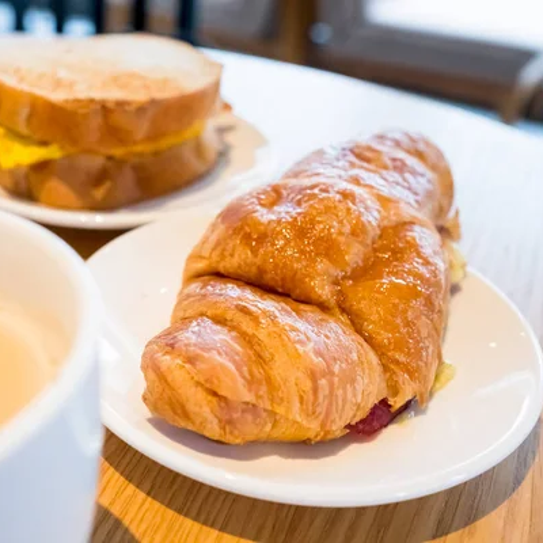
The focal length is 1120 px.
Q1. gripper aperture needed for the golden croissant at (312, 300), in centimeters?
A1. about 9.9 centimetres

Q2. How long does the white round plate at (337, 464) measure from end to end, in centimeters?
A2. about 14.8 centimetres

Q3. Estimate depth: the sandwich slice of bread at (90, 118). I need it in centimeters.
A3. about 51.5 centimetres

